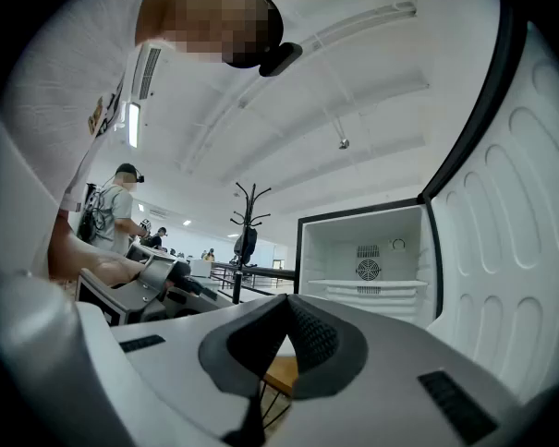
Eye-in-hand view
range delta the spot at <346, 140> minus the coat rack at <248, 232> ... 81.4 centimetres
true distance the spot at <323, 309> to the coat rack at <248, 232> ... 79.6 centimetres
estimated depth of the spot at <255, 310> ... 7.4 centimetres
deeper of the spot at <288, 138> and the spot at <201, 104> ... the spot at <288, 138>
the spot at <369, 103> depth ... 114.9 centimetres
